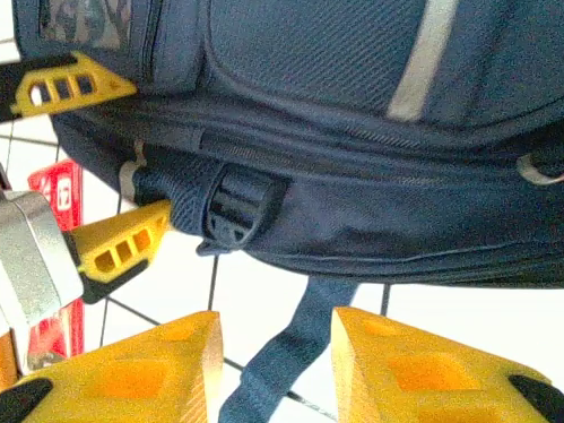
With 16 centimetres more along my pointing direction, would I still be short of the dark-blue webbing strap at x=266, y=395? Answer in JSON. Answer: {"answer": false}
